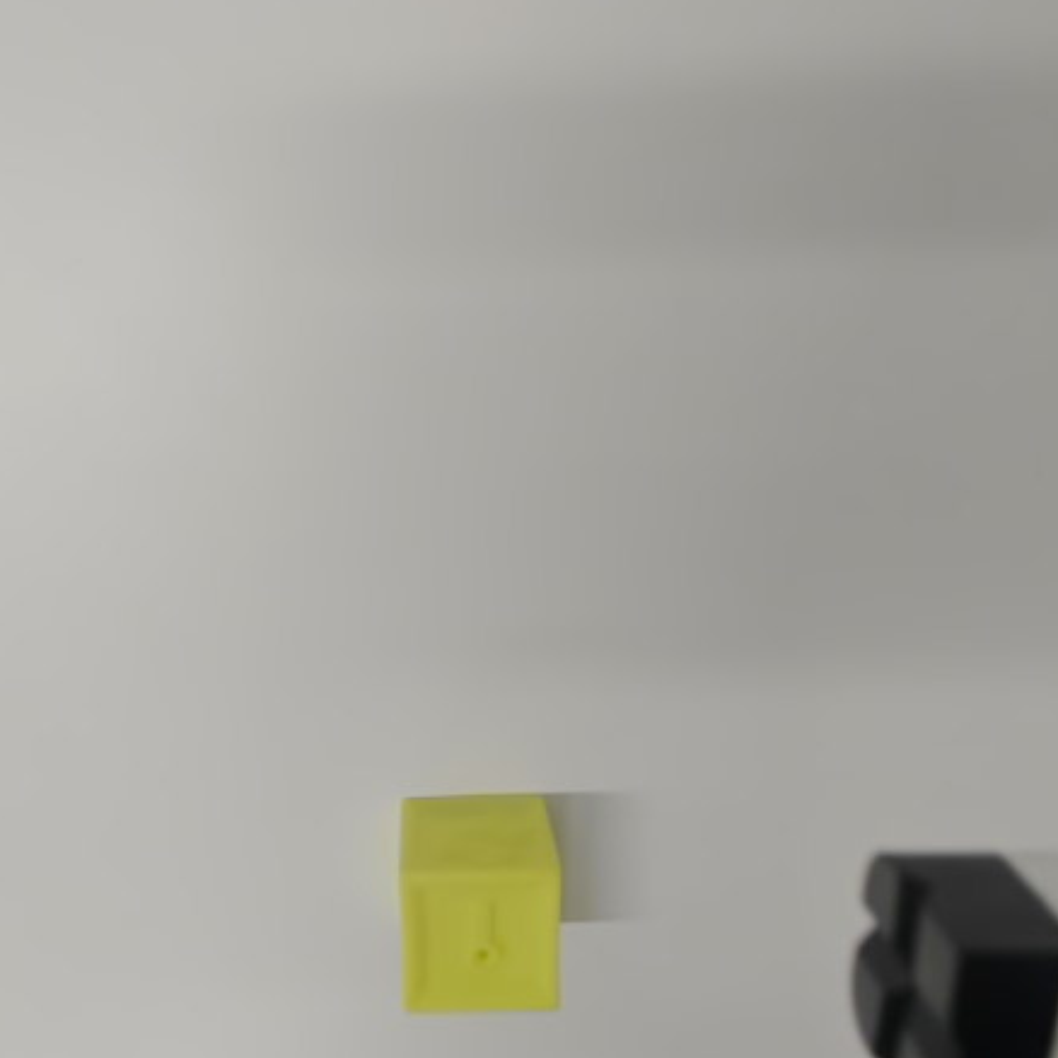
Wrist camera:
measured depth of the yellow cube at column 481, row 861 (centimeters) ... 41
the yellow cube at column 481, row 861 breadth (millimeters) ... 52
